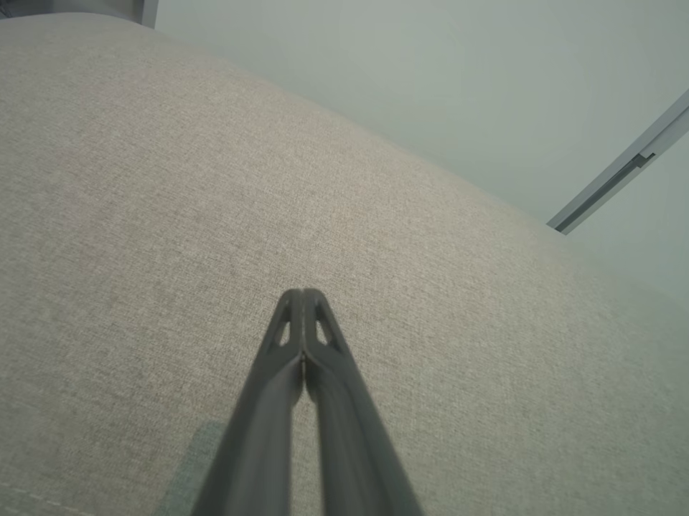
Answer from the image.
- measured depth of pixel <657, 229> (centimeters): 83.5
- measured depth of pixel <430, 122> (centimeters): 70.7
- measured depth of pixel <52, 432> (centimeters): 12.2
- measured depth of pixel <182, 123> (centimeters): 25.6
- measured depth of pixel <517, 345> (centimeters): 26.3
